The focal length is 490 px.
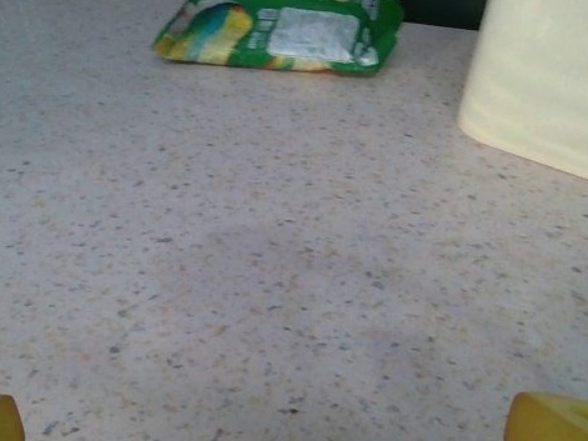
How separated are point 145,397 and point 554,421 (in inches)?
5.44

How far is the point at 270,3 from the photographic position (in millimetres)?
373

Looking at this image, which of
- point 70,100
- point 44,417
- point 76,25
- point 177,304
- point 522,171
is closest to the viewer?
point 44,417

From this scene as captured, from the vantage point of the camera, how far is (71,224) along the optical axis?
0.775ft

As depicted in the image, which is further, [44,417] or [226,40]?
[226,40]

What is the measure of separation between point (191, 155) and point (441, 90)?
0.568 feet

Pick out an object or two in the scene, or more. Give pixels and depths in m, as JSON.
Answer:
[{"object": "packet", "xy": [279, 25], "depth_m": 0.353}]

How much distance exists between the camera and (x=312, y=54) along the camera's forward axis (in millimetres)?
334

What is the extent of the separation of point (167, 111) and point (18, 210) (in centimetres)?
11.2

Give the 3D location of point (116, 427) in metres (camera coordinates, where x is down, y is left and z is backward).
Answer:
(0.073, 0.063, -0.166)

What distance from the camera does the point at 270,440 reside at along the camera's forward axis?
0.17 m

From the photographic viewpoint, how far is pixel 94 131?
11.54 inches

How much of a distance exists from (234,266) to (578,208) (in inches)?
6.93

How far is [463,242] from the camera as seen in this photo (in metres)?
0.24

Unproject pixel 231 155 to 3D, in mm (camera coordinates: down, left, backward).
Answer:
(-37, 36, -280)

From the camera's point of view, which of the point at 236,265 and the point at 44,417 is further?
the point at 236,265

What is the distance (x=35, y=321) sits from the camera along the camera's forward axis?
0.20 m

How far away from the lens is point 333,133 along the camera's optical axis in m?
0.30
